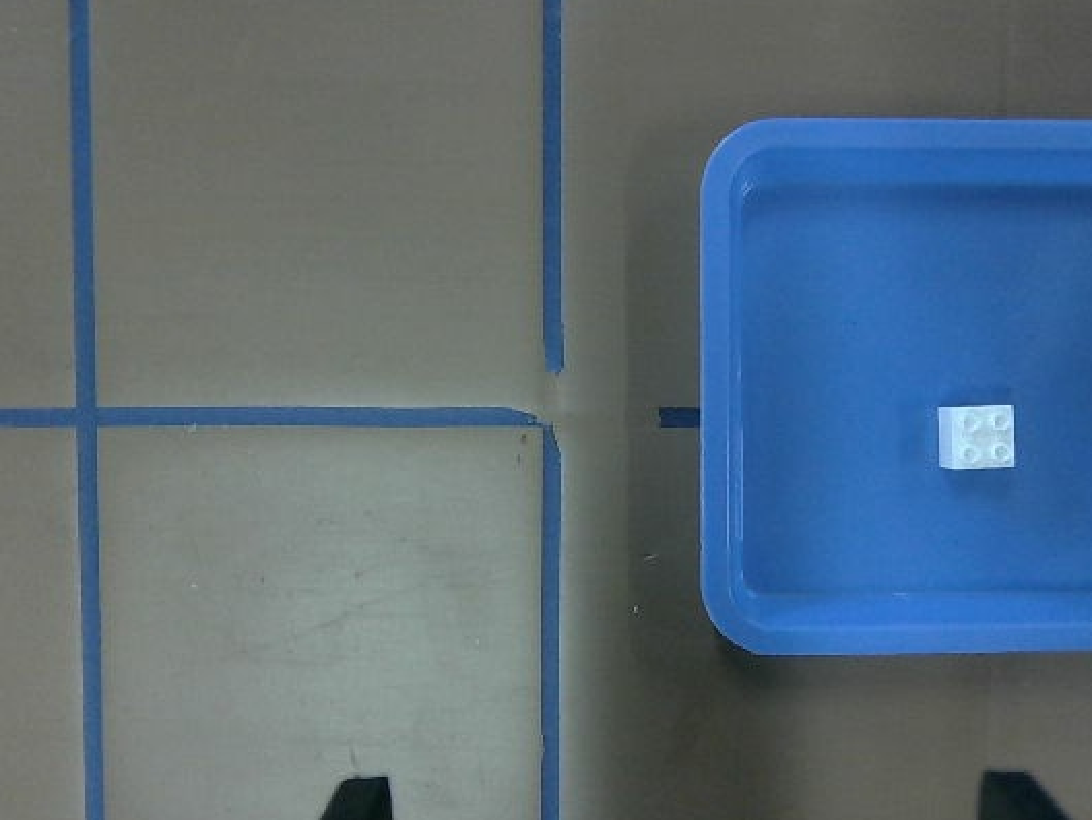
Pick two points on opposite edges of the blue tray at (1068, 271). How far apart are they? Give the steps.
Real size ~ 25.5 cm
Edges: (986, 122), (986, 649)
Size in the image = 649 - 122 = 527 px
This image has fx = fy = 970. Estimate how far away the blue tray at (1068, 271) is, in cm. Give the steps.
Distance from the camera = focal length * real size / size in the image = 970 * 25.5 / 527 = 46.9 cm
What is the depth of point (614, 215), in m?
0.486
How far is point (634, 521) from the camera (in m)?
0.505
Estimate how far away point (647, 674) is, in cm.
51.3
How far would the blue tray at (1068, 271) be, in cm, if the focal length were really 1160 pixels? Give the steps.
Distance from the camera = focal length * real size / size in the image = 1160 * 25.5 / 527 = 56.1 cm
